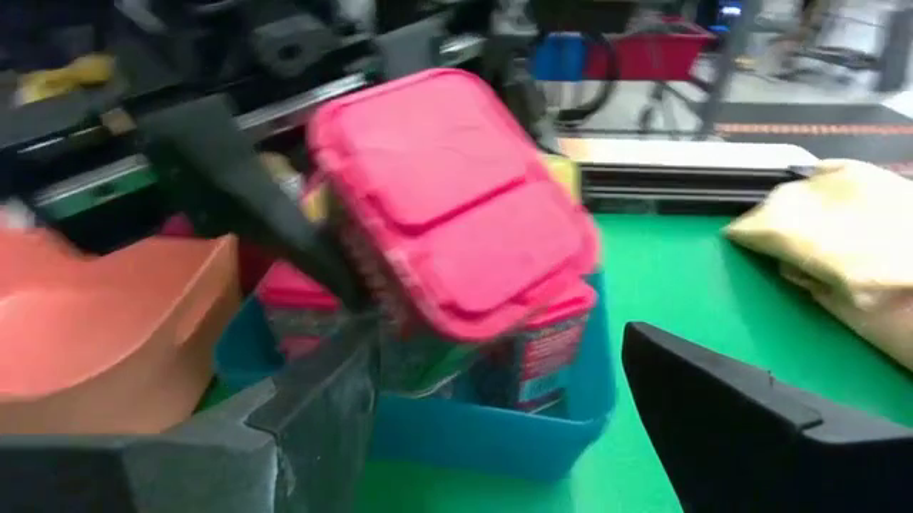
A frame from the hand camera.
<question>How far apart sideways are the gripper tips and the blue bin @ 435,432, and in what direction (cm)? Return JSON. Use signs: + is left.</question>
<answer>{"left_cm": 2.3}</answer>
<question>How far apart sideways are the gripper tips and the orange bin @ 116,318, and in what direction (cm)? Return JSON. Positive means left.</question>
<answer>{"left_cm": 24.4}</answer>
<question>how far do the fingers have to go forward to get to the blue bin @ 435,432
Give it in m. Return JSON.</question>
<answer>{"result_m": 0.078}</answer>
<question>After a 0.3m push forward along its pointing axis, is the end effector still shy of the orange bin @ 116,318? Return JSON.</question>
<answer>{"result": false}</answer>
